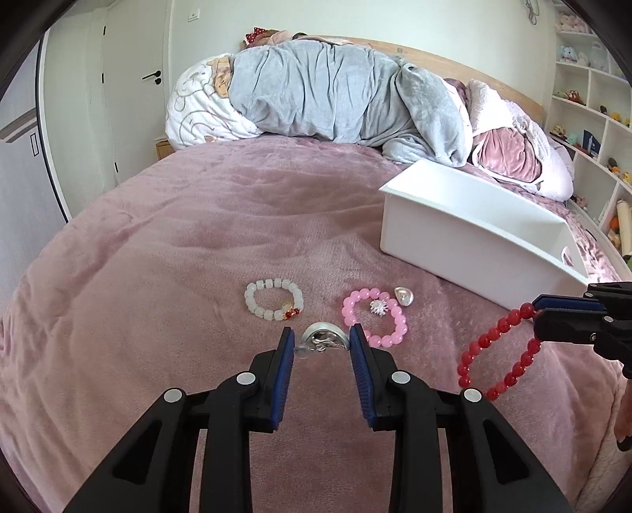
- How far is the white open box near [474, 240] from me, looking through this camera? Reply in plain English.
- In this image, the depth of the white open box near [474, 240] is roughly 23 cm.
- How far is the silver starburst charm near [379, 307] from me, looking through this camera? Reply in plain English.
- In this image, the depth of the silver starburst charm near [379, 307] is roughly 26 cm.
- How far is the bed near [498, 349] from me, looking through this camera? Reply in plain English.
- In this image, the depth of the bed near [498, 349] is roughly 20 cm.
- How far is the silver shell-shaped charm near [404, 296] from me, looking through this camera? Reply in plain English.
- In this image, the depth of the silver shell-shaped charm near [404, 296] is roughly 26 cm.
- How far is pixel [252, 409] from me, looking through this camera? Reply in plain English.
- In this image, the depth of pixel [252, 409] is roughly 7 cm.
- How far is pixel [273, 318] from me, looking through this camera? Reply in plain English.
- In this image, the depth of pixel [273, 318] is roughly 24 cm.
